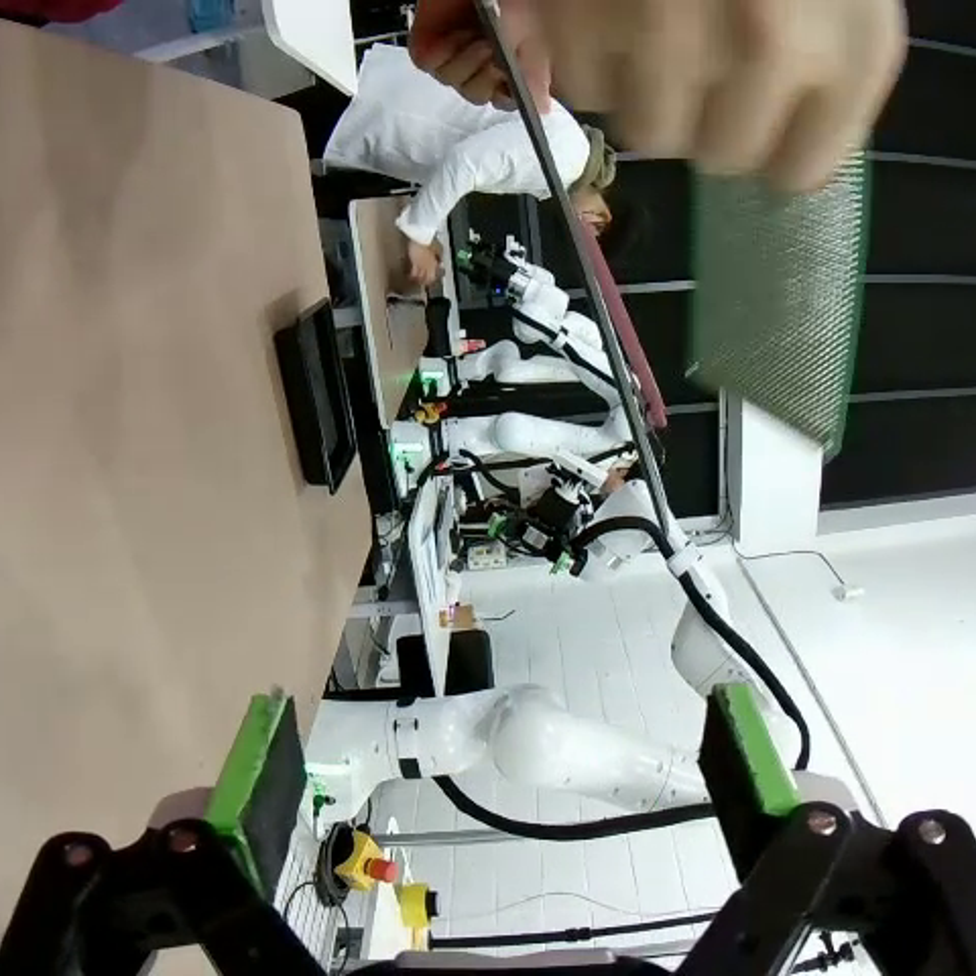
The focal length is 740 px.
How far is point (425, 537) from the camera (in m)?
2.182
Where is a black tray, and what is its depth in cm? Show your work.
Pixel: (308, 350)
Endpoints: (301, 318), (335, 492)
Span in the image = √((335 − 301)² + (492 − 318)²) = 177 px
Physical span ≈ 18.3 cm
Depth = focal length × physical span / span in the image = 740 × 18.3 / 177 = 76.5 cm
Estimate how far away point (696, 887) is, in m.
2.923
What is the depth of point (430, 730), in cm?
95.2
